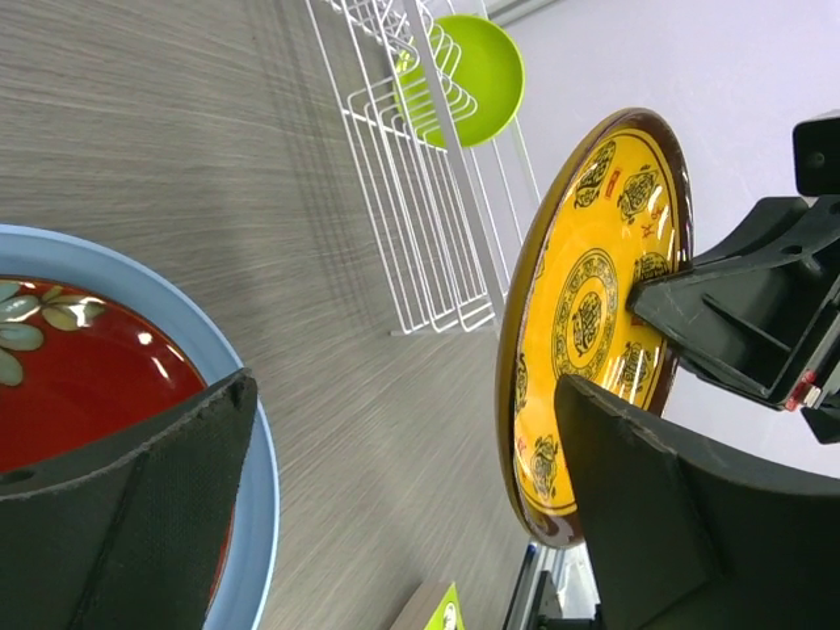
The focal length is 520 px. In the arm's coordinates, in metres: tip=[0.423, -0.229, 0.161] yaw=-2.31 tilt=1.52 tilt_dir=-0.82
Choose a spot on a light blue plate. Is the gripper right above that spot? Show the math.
Light blue plate: at (45, 255)
Going straight down, the gripper lands at: (102, 464)
Gap right in the picture ≈ -0.061 m
Gap up in the picture ≈ 0.054 m
Picture right, in the arm's axes = (cos(yaw), sin(yaw)) = (cos(-2.31), sin(-2.31)) = (-0.674, -0.739)
Picture up, in the arm's axes = (-sin(yaw), cos(yaw)) = (0.739, -0.674)
Move = gap right × picture right + gap up × picture up = -0.061 × (-0.674, -0.739) + 0.054 × (0.739, -0.674) = (0.081, 0.009) m
Goal = tip + move = (0.423, -0.229) + (0.081, 0.009) = (0.504, -0.220) m
Distance to move = √(0.081² + 0.009²) = 0.081 m
Lined up (within 0.02 m)? 0.081 ≥ 0.02, so no
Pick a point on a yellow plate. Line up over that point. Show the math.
Yellow plate: at (610, 229)
Going straight down, the gripper lands at: (102, 464)
Gap right in the picture ≈ 0.041 m
Gap up in the picture ≈ 0.066 m
Picture right, in the arm's axes = (cos(yaw), sin(yaw)) = (cos(-2.31), sin(-2.31)) = (-0.674, -0.739)
Picture up, in the arm's axes = (-sin(yaw), cos(yaw)) = (0.739, -0.674)
Move = gap right × picture right + gap up × picture up = 0.041 × (-0.674, -0.739) + 0.066 × (0.739, -0.674) = (0.021, -0.075) m
Goal = tip + move = (0.423, -0.229) + (0.021, -0.075) = (0.444, -0.304) m
Distance to move = √(0.021² + (-0.075)²) = 0.078 m
Already lined up (within 0.02 m)? 0.078 ≥ 0.02, so no
